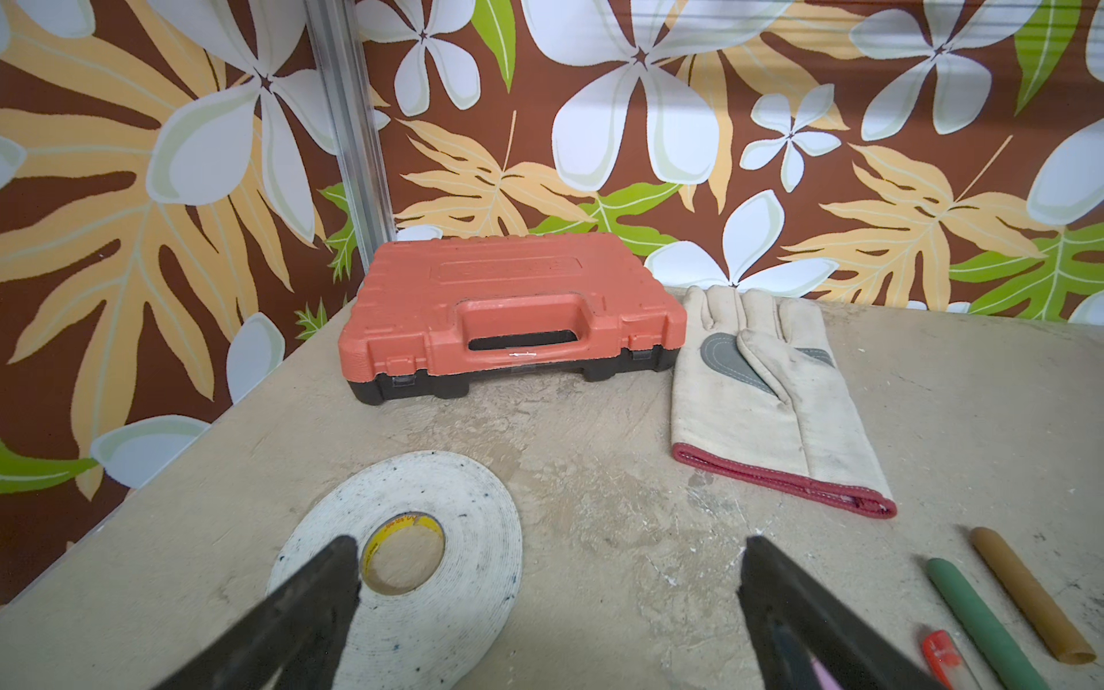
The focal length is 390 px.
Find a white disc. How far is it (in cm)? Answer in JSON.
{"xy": [423, 633], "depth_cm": 17.1}
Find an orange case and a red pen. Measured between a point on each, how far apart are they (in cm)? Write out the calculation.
Orange case: at (519, 295), depth ≈ 31.2 cm
Red pen: at (949, 659), depth ≈ 17.2 cm
Difference in the image plane ≈ 26.3 cm
Depth difference = 31.2 - 17.2 = 14.0 cm
Distance = √(difference in the image plane² + depth difference²) = √(26.3² + 14.0²) = 29.8 cm
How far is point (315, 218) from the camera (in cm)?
42.0
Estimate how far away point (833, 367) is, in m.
0.33
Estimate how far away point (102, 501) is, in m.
0.25
